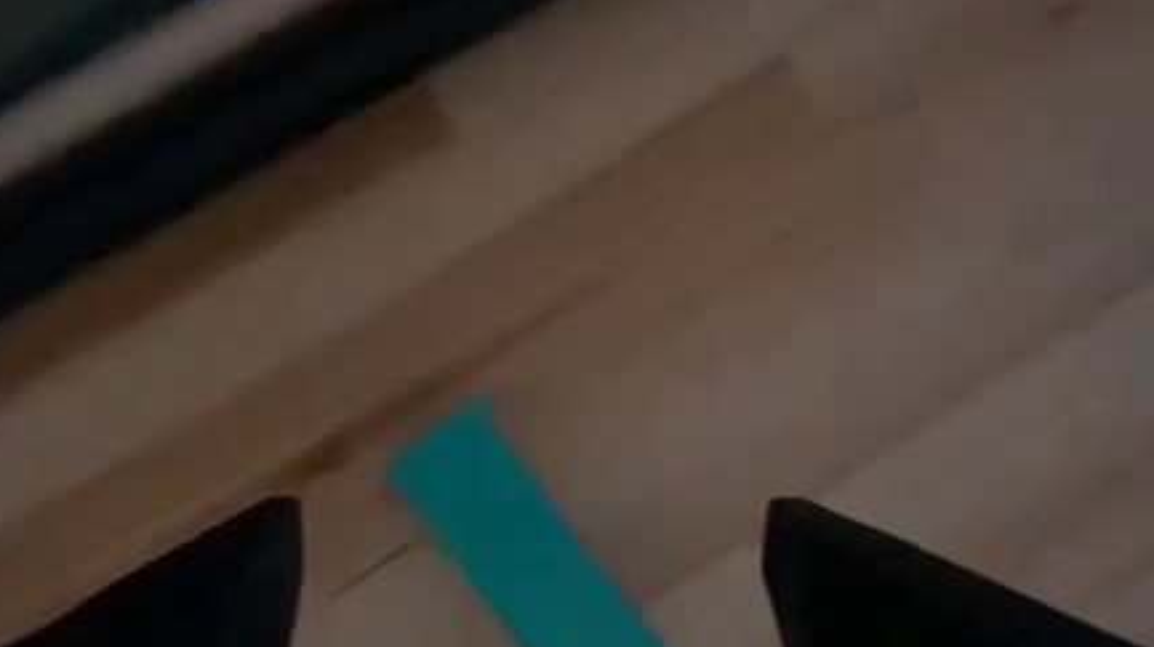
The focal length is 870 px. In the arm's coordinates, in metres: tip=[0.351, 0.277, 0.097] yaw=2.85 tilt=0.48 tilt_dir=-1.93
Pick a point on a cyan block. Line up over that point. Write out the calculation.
Cyan block: at (537, 568)
Going straight down, the gripper lands at: (491, 527)
Offset right in the picture ≈ 0.010 m
Offset up in the picture ≈ -0.009 m
Picture right, in the arm's axes = (cos(yaw), sin(yaw)) = (cos(2.85), sin(2.85)) = (-0.958, 0.287)
Picture up, in the arm's axes = (-sin(yaw), cos(yaw)) = (-0.287, -0.958)
Move = offset right · picture right + offset up · picture up = 0.010 · (-0.958, 0.287) + (-0.009) · (-0.287, -0.958) = (-0.007, 0.011) m
Goal = tip + move = (0.351, 0.277) + (-0.007, 0.011) = (0.344, 0.288) m
Distance to move = √((-0.007)² + 0.011²) = 0.013 m
Lined up already (within 0.02 m)? 0.013 < 0.02, so yes
